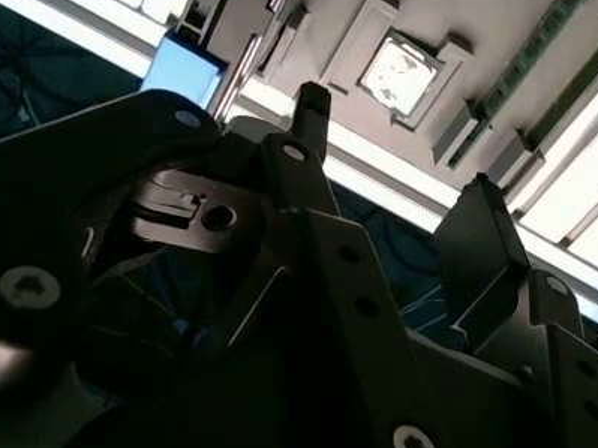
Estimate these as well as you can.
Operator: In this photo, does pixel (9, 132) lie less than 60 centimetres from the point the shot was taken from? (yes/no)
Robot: No
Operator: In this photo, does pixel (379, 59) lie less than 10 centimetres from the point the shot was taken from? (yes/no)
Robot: No
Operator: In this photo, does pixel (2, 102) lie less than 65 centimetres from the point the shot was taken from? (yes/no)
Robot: No
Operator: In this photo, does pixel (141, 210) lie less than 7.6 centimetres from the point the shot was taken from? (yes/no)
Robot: No
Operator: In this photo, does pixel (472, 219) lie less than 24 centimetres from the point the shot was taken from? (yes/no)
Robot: Yes
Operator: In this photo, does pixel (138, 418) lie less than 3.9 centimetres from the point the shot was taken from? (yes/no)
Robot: No
